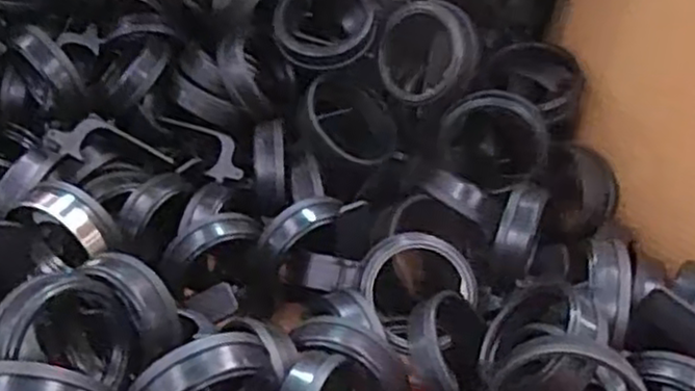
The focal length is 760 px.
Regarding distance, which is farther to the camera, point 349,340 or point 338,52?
point 338,52

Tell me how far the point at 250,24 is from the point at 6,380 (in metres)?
0.327

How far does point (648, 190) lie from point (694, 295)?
0.095 meters

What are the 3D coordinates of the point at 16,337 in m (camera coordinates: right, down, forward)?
(-0.145, 0.062, 0.324)

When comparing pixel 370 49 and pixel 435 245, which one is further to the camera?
pixel 370 49

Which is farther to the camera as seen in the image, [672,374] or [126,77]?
[126,77]

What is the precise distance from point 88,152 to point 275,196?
131mm

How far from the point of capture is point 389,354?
1.334ft

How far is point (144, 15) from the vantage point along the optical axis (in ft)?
1.869

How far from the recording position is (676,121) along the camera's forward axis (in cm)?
52.0

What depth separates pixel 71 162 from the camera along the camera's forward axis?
0.480 metres

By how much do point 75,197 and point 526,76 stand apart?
0.338m

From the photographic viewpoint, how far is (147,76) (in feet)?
1.708

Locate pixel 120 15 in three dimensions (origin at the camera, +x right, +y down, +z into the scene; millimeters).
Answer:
(-175, -139, 566)

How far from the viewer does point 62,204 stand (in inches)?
16.85

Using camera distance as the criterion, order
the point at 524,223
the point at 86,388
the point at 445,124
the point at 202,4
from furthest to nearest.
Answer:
the point at 202,4 > the point at 445,124 > the point at 524,223 > the point at 86,388

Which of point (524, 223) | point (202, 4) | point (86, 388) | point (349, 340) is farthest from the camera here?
point (202, 4)

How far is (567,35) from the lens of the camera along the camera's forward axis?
0.569m

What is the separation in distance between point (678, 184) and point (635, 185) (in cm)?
3.0

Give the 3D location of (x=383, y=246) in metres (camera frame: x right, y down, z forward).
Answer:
(0.021, 0.031, 0.474)

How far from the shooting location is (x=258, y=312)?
0.495 meters

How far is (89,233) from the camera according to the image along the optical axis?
423 mm

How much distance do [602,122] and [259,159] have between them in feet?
0.812
